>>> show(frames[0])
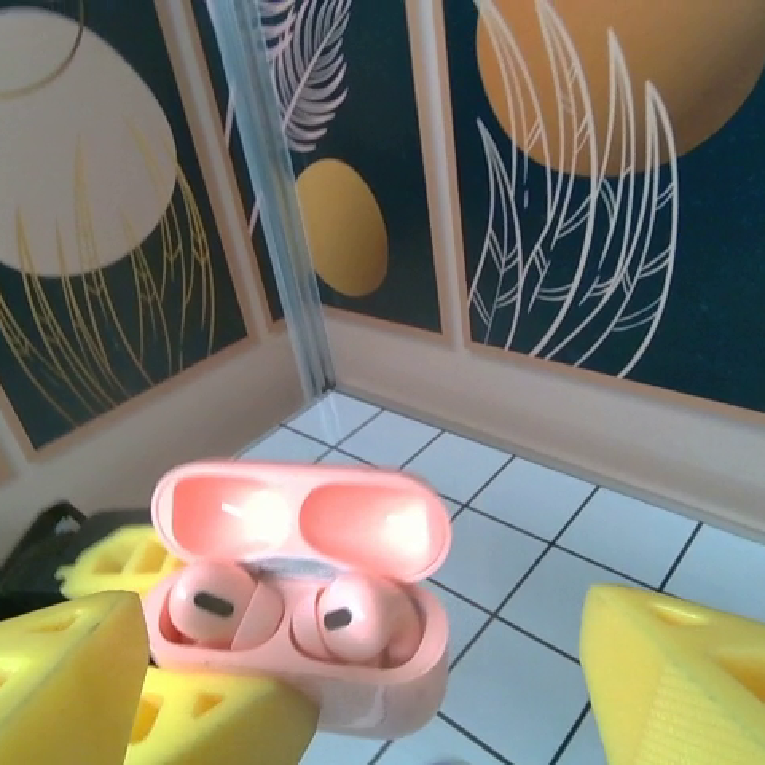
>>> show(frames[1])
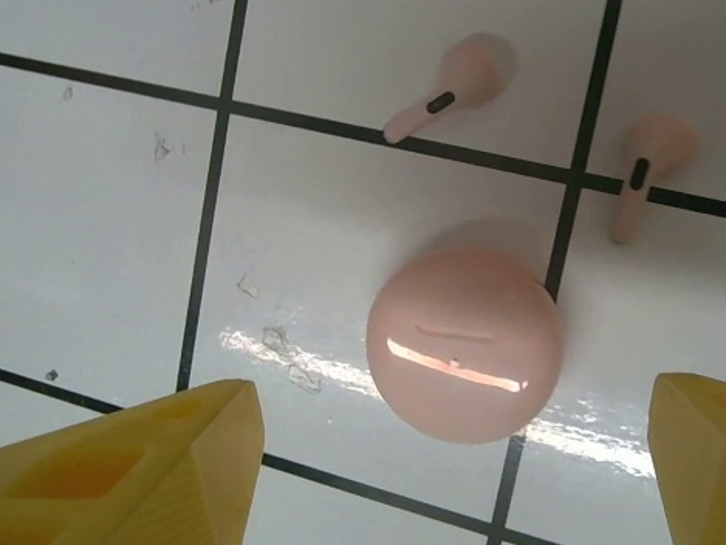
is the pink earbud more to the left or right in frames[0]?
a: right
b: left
b

